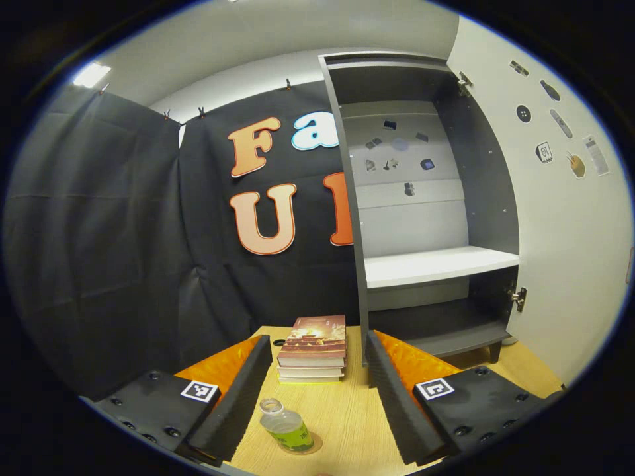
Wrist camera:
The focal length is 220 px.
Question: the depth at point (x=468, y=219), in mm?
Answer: 527 mm from the camera.

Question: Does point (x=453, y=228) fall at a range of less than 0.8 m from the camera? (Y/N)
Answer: Y

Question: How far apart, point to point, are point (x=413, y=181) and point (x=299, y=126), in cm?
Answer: Around 57.6 cm, point to point.

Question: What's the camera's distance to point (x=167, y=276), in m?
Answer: Its depth is about 0.716 m.

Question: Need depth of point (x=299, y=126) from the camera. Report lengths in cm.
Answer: Roughly 81.6 cm.

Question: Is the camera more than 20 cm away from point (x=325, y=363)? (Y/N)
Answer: Y

